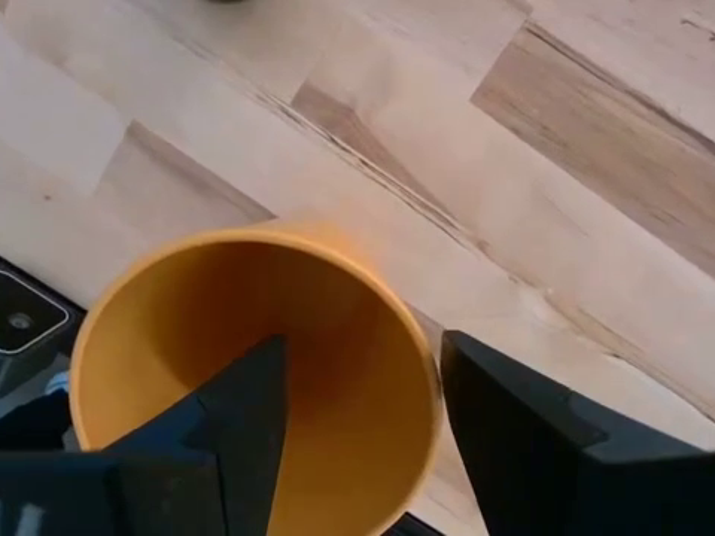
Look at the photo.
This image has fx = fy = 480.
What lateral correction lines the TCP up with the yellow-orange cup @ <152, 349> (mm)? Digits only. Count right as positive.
-62
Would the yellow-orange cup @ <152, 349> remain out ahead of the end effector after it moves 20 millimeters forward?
Yes.
